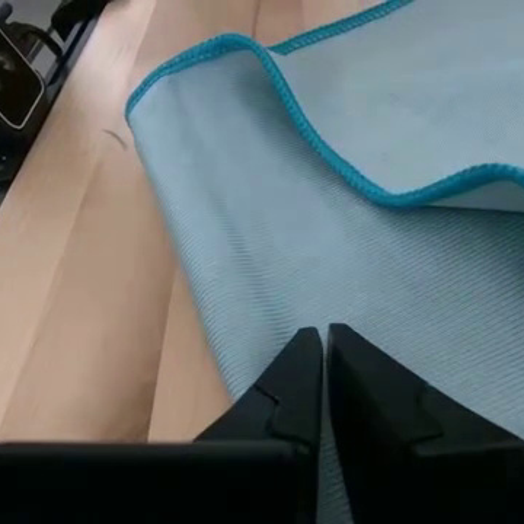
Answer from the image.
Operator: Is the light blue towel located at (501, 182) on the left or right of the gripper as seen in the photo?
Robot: Right, I think.
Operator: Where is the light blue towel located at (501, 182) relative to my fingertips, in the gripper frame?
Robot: The gripper should go 4.0 cm to the right, 3.6 cm up and 0.9 cm forward.
